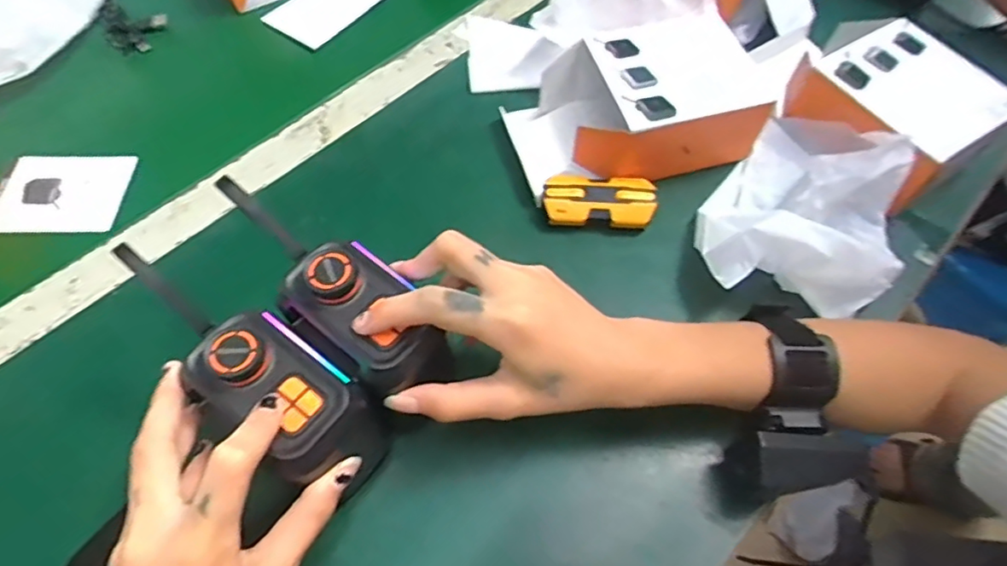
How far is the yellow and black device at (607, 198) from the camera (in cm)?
41.9
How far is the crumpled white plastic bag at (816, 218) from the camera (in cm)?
39.9
